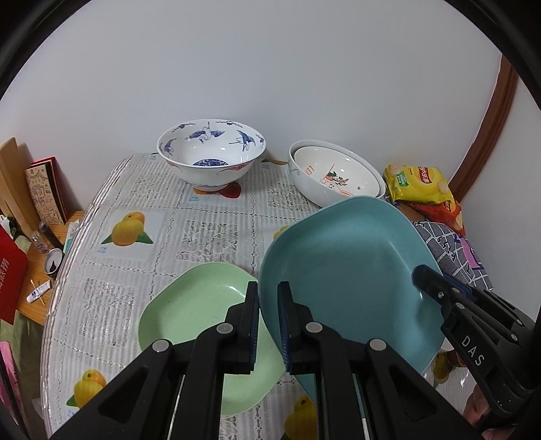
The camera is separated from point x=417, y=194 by 383 mm.
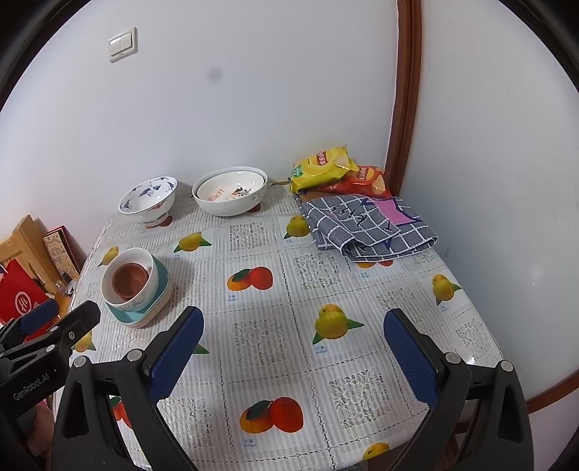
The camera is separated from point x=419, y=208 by 639 mm.
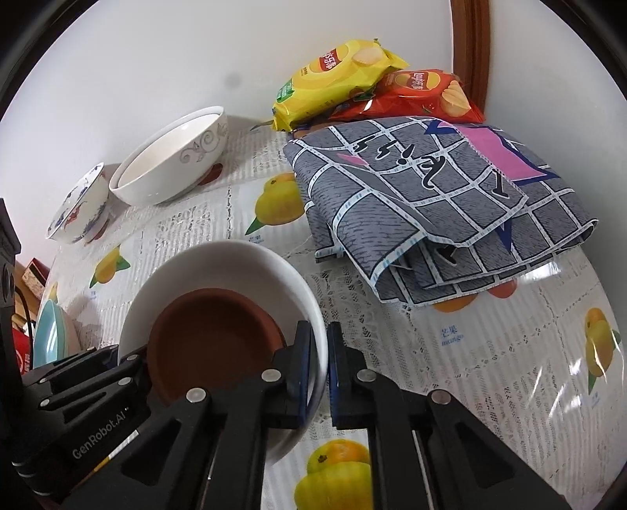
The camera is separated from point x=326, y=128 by 211 mm.
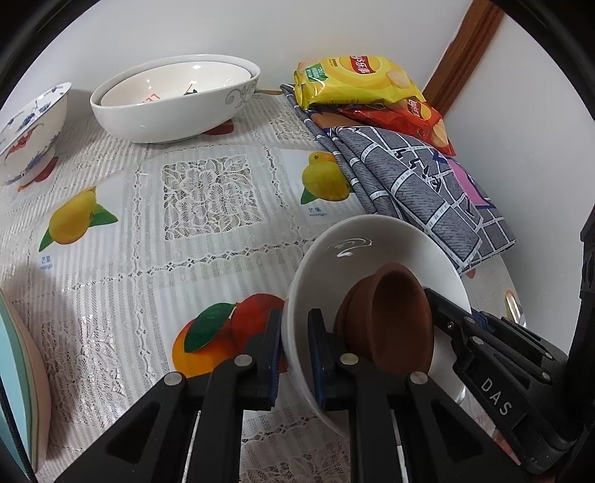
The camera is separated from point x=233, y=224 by 167 mm.
